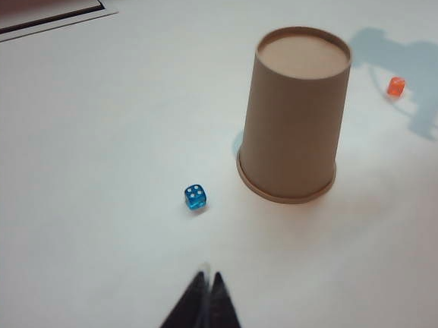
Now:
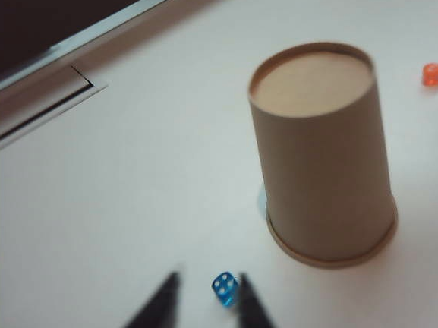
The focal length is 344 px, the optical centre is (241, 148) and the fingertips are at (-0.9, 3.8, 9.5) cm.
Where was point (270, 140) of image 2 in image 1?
[262, 90]
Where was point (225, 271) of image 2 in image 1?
[197, 183]
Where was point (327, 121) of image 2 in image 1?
[308, 86]
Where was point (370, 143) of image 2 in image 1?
[332, 112]
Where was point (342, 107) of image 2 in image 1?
[322, 78]
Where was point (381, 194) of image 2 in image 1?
[327, 155]
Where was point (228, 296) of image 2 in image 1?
[195, 200]
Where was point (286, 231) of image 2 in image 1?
[251, 166]
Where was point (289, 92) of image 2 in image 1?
[287, 58]
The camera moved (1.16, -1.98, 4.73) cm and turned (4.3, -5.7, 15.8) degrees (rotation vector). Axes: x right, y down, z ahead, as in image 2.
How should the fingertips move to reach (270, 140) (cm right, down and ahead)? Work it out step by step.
Same point in image 1: (262, 90)
Lens distortion: small
Without the rotation = (262, 90) rotated by (-4.3, 5.7, -15.8) degrees = (283, 107)
Parallax in y = 107 − 140 = -33 px
Pixels from centre = 107 − 148 = -41 px
Depth = (focal length × move down − pixels from centre × move ahead) ÷ parallax = (344 × (-1.98) − (-41) × 4.73) ÷ (-33) = (-681.12 − (-193.93)) ÷ (-33) = -487.19 ÷ (-33) = 14.8 cm
Right of the camera = (x − centre x) × depth ÷ focal length = (270 − 241) × 14.8 ÷ 344 = 1.2 cm
Down from the camera = (y − centre y) × depth ÷ focal length = (140 − 148) × 14.8 ÷ 344 = -0.3 cm
From the fingertips = (right, down, depth) − fingertips = (1.2, -0.3, 14.8) − (-0.9, 3.8, 9.5) = (2.1, -4.1, 5.3) cm
Would the fingertips close on that exact spot? no
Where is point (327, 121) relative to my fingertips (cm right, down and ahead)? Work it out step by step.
Same point in image 1: (308, 86)
Lens distortion: small
Without the rotation = (308, 86) rotated by (-4.3, 5.7, -15.8) degrees = (327, 90)
Parallax in y = 90 − 121 = -31 px
Pixels from centre = 90 − 148 = -58 px
Depth = (focal length × move down − pixels from centre × move ahead) ÷ parallax = (344 × (-1.98) − (-58) × 4.73) ÷ (-31) = (-681.12 − (-274.34)) ÷ (-31) = -406.78 ÷ (-31) = 13.1 cm
Right of the camera = (x − centre x) × depth ÷ focal length = (327 − 241) × 13.1 ÷ 344 = 3.3 cm
Down from the camera = (y − centre y) × depth ÷ focal length = (121 − 148) × 13.1 ÷ 344 = -1.0 cm
From the fingertips = (right, down, depth) − fingertips = (3.3, -1.0, 13.1) − (-0.9, 3.8, 9.5) = (4.2, -4.8, 3.6) cm
Would the fingertips close on that exact spot? no
